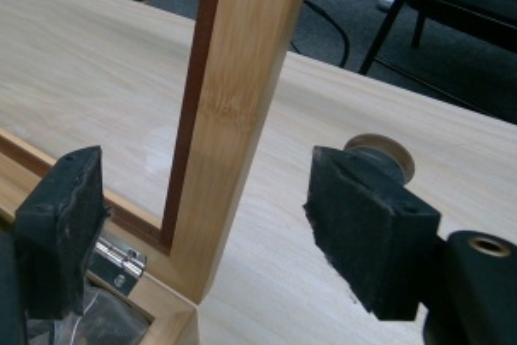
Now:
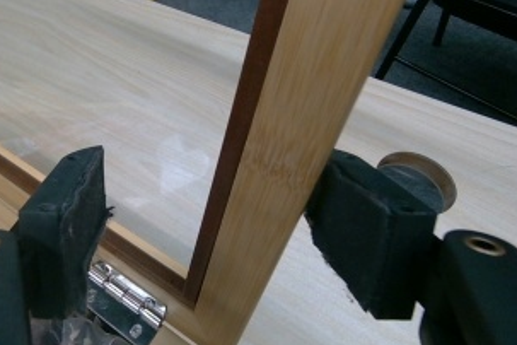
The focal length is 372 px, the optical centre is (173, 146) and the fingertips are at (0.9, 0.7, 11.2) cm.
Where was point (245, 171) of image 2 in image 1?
[202, 118]
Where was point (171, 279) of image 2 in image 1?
[149, 230]
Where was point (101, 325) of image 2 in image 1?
[88, 281]
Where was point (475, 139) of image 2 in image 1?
[432, 121]
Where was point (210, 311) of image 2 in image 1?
[182, 255]
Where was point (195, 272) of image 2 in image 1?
[167, 223]
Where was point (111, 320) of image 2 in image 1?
[97, 272]
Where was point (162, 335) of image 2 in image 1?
[143, 283]
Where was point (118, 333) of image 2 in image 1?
[103, 285]
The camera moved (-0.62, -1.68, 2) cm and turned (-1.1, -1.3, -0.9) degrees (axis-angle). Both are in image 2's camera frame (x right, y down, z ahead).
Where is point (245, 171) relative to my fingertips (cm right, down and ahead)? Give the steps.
In image 1: (202, 118)
Lens distortion: small
Corrected for the turn = (202, 118) rotated by (1.1, 1.3, 0.9) degrees = (211, 111)
Shift in y = 111 - 171 = -60 px
Pixels from centre = 111 - 146 = -35 px
Depth = (focal length * move down - pixels from centre * move ahead) / shift = (372 * (-1.68) - (-35) * 2) / (-60) = (-624.96 - (-70)) / (-60) = -554.96 / (-60) = 9.2 cm
Right of the camera = (x - centre x) * depth / focal length = (245 - 173) * 9.2 / 372 = 1.8 cm
Down from the camera = (y - centre y) * depth / focal length = (171 - 146) * 9.2 / 372 = 0.6 cm
Offset = (right, down, depth) - fingertips = (1.8, 0.6, 9.2) - (0.9, 0.7, 11.2) = (0.9, -0.1, -2.0) cm
Between the fingers? yes
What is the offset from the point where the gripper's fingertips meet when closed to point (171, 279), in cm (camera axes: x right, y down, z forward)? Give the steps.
In image 1: (149, 230)
Lens distortion: small
Corrected for the turn = (149, 230) rotated by (1.1, 1.3, 0.9) degrees = (156, 222)
Shift in y = 222 - 279 = -57 px
Pixels from centre = 222 - 146 = 76 px
Depth = (focal length * move down - pixels from centre * move ahead) / shift = (372 * (-1.68) - 76 * 2) / (-57) = (-624.96 - 152) / (-57) = -776.96 / (-57) = 13.6 cm
Right of the camera = (x - centre x) * depth / focal length = (171 - 173) * 13.6 / 372 = -0.1 cm
Down from the camera = (y - centre y) * depth / focal length = (279 - 146) * 13.6 / 372 = 4.9 cm
Offset = (right, down, depth) - fingertips = (-0.1, 4.9, 13.6) - (0.9, 0.7, 11.2) = (-1.0, 4.2, 2.4) cm
Between the fingers? no
